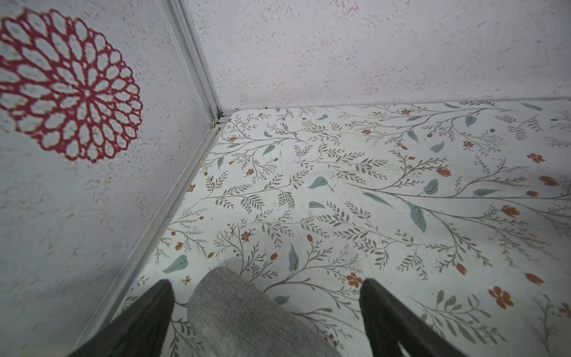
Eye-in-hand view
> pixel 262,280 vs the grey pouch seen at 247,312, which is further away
Pixel 262,280.
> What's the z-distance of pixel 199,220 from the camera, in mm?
307 mm.
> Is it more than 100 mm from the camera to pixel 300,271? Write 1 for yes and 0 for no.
1
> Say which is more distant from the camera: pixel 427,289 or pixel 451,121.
Pixel 451,121.
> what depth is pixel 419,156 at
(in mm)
307 mm.
